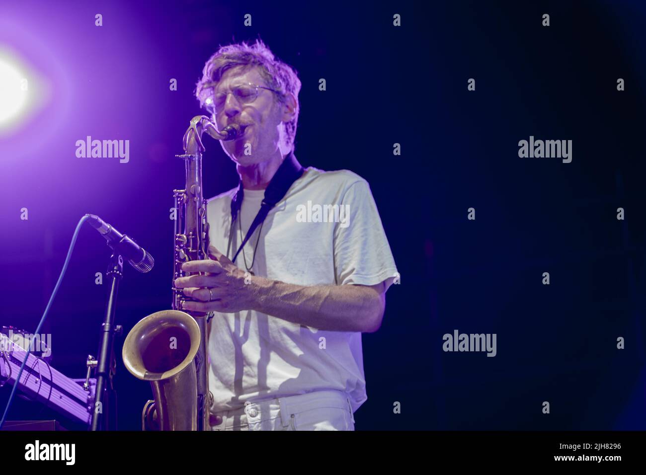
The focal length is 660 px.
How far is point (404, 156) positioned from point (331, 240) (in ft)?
2.08

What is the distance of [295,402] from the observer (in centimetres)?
243

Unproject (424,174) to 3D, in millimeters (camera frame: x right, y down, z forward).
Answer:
(461, -285, 2986)

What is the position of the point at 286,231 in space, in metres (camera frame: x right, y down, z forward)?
(-0.14, -0.02, 2.65)

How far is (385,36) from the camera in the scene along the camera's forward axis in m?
3.04

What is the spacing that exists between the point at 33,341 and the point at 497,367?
6.61ft

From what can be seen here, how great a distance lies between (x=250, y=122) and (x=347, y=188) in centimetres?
53

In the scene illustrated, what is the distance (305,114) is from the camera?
9.81ft

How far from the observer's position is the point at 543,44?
9.94 feet

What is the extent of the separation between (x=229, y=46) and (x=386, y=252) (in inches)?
47.0

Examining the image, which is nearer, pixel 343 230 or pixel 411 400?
pixel 343 230

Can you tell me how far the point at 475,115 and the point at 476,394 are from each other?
1263 millimetres

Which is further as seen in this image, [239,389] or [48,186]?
[48,186]

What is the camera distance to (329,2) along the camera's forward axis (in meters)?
3.06

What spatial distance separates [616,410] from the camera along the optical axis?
9.52ft

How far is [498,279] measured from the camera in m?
3.01

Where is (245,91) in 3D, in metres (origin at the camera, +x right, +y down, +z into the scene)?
(-0.33, -0.63, 2.85)

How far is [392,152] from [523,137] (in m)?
0.59

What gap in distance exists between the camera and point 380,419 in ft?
10.2

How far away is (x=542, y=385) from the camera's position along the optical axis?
2.89 m

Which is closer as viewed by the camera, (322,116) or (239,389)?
(239,389)
